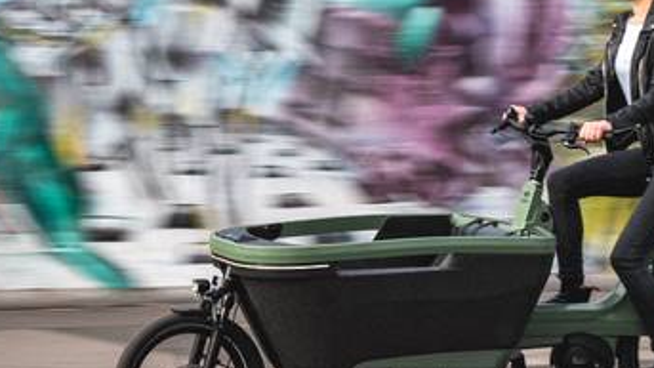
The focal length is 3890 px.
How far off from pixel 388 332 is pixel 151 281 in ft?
29.3

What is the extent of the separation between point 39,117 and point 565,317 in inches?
325

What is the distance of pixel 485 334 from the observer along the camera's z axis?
14.4m

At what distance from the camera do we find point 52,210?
74.2 ft

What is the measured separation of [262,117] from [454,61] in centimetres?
140

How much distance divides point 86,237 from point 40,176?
0.49 meters

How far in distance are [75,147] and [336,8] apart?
1.94 meters

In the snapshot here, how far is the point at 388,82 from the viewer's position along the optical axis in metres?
23.7

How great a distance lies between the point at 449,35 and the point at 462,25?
114 millimetres

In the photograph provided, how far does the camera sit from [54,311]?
2255 centimetres

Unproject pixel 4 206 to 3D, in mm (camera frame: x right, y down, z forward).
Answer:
(-1857, 132, 22489)

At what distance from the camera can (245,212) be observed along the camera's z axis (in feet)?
76.1

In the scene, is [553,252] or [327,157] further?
[327,157]

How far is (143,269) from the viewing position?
75.4 feet

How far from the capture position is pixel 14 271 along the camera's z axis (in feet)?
74.0

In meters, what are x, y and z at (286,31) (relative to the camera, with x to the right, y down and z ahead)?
(-0.24, -0.92, 23.41)

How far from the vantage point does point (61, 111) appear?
891 inches

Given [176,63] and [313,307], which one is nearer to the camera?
[313,307]

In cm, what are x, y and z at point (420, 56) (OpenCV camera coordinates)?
(57, -78, 2384)

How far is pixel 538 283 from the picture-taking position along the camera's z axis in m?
14.5

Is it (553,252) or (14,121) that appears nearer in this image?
(553,252)
